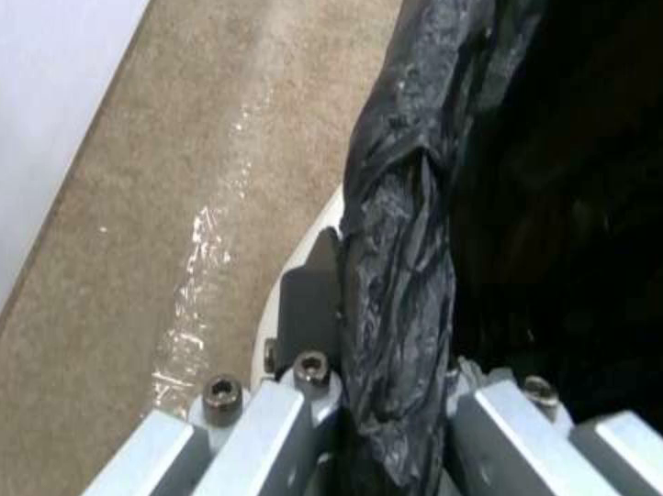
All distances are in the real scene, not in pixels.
The spot at pixel x=260, y=1 lies at a distance from the spot at pixel x=9, y=87 of about 35.6 centimetres.
The spot at pixel x=157, y=118 sits 51.0 centimetres from the camera.
From the viewpoint of this photo, the spot at pixel x=30, y=309 is 39.8 centimetres away.
Seen from the camera, of the spot at pixel x=26, y=157 and the spot at pixel x=98, y=49 the further one is the spot at pixel x=98, y=49.
Seen from the camera, the spot at pixel x=260, y=1 lies at a depth of 61.9 centimetres.
The direct distance between the spot at pixel x=251, y=152 and the spot at pixel x=30, y=309 works out to 25.2 centimetres.
Measured from the camera, the spot at pixel x=9, y=87 is 34.2 centimetres away.
The spot at pixel x=26, y=157 and the spot at pixel x=157, y=118 are 15.9 centimetres apart.
